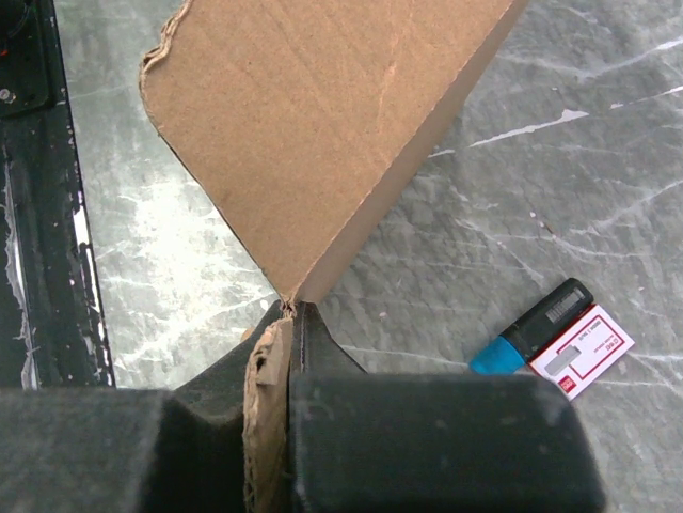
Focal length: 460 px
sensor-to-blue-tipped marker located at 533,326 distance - 35.3 cm.
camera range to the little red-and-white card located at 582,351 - 34.7 cm.
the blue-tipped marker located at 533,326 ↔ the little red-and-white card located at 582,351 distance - 3.8 cm.
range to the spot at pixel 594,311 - 35.2 cm.
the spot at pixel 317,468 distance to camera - 3.0 cm.
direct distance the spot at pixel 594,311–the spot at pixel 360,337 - 17.5 cm.
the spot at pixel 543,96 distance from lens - 39.5 cm.
